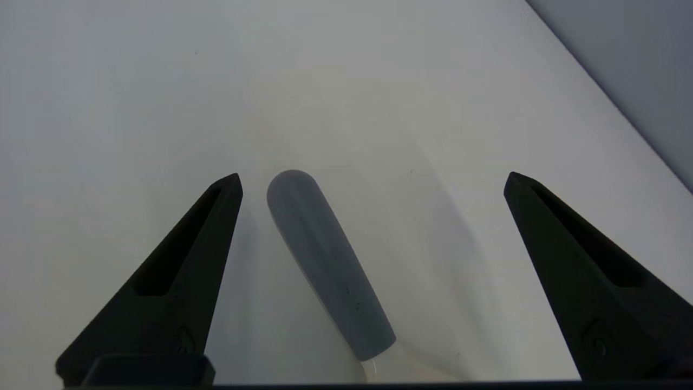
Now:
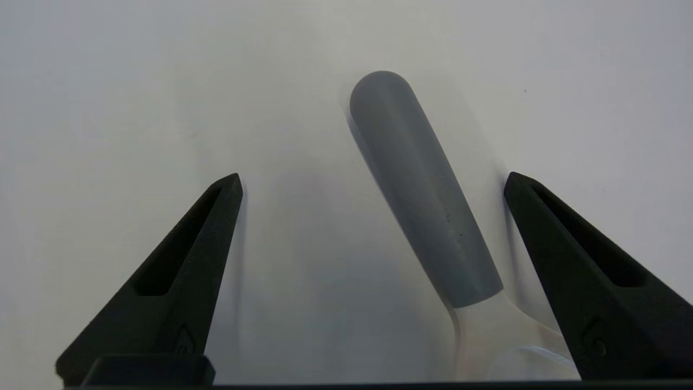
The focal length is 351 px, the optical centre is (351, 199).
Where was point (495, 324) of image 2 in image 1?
[397, 369]
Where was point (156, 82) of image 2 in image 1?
[96, 185]
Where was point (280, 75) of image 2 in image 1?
[209, 172]
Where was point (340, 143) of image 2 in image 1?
[264, 228]
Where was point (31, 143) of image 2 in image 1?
out of view
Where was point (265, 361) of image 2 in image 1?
out of view
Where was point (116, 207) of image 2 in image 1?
[61, 304]
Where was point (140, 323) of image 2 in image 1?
on the gripper
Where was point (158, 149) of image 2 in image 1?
[101, 247]
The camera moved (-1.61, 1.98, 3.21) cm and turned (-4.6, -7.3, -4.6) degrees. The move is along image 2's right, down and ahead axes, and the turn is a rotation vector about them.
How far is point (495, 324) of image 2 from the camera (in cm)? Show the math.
Match in image 1: (397, 369)
Lens distortion: small
With the camera's turn undone = (397, 369) rotated by (4.6, 7.3, 4.6) degrees = (428, 344)
Shift in x = 428 − 495 = -67 px
Pixels from centre = 428 − 351 = 77 px
Depth = (focal length × move right − pixels from centre × move ahead) ÷ shift = (351 × (-1.61) − 77 × 3.21) ÷ (-67) = (-565.11 − 247.17) ÷ (-67) = -812.28 ÷ (-67) = 12.1 cm
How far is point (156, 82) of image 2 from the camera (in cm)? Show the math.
Match in image 1: (96, 185)
Lens distortion: small
With the camera's turn undone = (96, 185) rotated by (4.6, 7.3, 4.6) degrees = (160, 141)
Shift in y = 141 − 82 = 59 px
Pixels from centre = 141 − 199 = -58 px
Depth = (focal length × move down − pixels from centre × move ahead) ÷ shift = (351 × 1.98 − (-58) × 3.21) ÷ 59 = (694.98 − (-186.18)) ÷ 59 = 881.16 ÷ 59 = 14.9 cm
